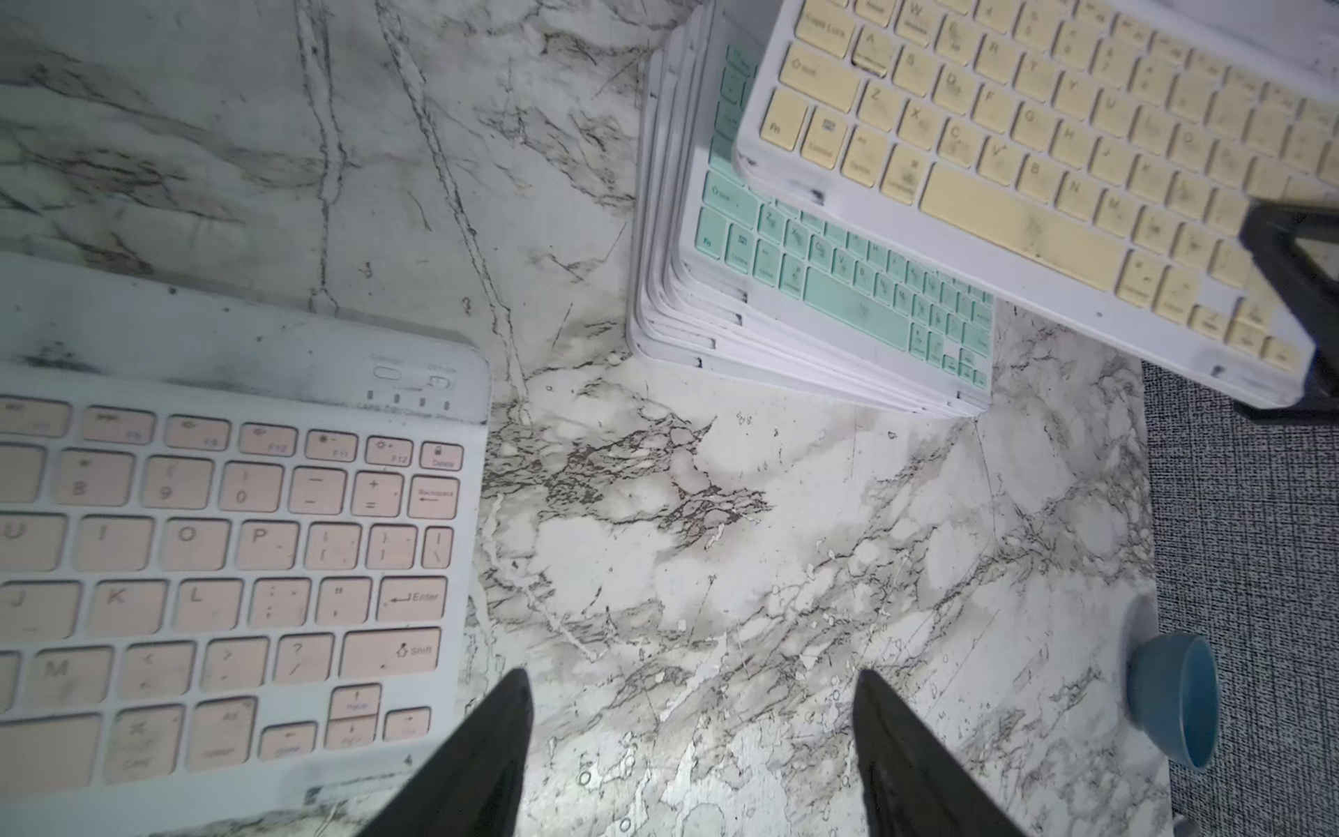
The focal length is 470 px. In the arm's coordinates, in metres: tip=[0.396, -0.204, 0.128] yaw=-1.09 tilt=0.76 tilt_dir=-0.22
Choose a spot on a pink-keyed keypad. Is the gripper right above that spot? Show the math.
Pink-keyed keypad: at (217, 543)
Where the gripper would land: (536, 579)
Error right in the image ≈ -0.097 m
Error up in the image ≈ 0.021 m
Image right, in the arm's axes = (cos(yaw), sin(yaw)) = (cos(-1.09), sin(-1.09)) = (0.462, -0.887)
Image up, in the arm's axes = (-sin(yaw), cos(yaw)) = (0.887, 0.462)
Move = error right × image right + error up × image up = -0.097 × (0.462, -0.887) + 0.021 × (0.887, 0.462) = (-0.026, 0.096) m
New position = tip + move = (0.396, -0.204) + (-0.026, 0.096) = (0.370, -0.108) m
Distance to move = √((-0.026)² + 0.096²) = 0.099 m
Lined up (within 0.02 m)? 0.099 ≥ 0.02, so no
